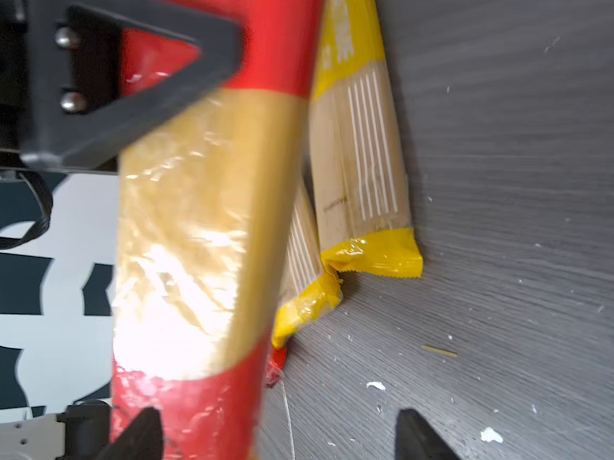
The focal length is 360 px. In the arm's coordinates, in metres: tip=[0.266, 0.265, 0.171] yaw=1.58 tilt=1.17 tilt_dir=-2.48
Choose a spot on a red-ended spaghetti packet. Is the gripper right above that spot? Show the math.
Red-ended spaghetti packet: at (198, 210)
Going straight down, the gripper lands at: (528, 394)
Error right in the image: about -0.033 m
Error up in the image: about 0.066 m
Image right, in the arm's axes = (cos(yaw), sin(yaw)) = (cos(1.58), sin(1.58)) = (-0.009, 1.000)
Image up, in the arm's axes = (-sin(yaw), cos(yaw)) = (-1.000, -0.009)
Move = error right * image right + error up * image up = -0.033 * (-0.009, 1.000) + 0.066 * (-1.000, -0.009) = (-0.066, -0.034) m
New position = tip + move = (0.266, 0.265) + (-0.066, -0.034) = (0.200, 0.231) m
Length of the move = sqrt((-0.066)^2 + (-0.034)^2) = 0.074 m
Lined up (within 0.02 m)? 0.074 >= 0.02, so no
